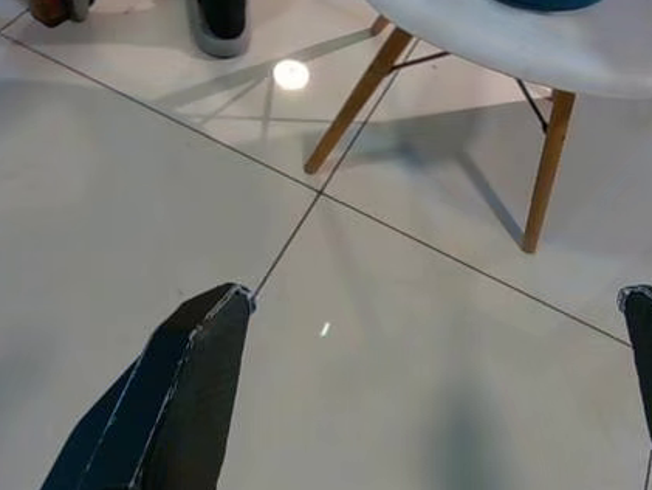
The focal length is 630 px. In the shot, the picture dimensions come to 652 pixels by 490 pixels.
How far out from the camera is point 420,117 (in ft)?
3.372

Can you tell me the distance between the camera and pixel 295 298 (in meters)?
0.848

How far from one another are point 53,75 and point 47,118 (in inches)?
3.14

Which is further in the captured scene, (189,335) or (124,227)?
(124,227)

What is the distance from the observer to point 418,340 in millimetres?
841

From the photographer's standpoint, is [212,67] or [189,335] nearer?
[189,335]

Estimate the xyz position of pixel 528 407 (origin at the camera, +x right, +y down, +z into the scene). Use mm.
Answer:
(269, 214, 817)

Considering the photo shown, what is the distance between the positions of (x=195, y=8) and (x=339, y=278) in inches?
20.68

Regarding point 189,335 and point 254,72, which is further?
point 254,72

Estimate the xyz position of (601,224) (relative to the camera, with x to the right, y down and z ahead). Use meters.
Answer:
(0.444, -0.034, 0.972)

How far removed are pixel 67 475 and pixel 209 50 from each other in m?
1.023

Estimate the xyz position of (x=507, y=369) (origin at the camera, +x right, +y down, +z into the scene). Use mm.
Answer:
(246, 168, 837)

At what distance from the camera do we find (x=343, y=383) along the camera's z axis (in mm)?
806

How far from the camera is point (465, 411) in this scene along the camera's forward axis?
0.806m

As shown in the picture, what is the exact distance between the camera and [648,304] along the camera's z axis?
98 mm

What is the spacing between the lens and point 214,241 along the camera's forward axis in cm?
87.3

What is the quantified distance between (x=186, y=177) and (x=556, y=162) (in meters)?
0.513

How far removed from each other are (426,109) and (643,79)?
467 mm

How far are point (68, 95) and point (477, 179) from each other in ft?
2.050

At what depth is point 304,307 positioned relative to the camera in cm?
84.4

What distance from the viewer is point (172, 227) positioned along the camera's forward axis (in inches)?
34.51
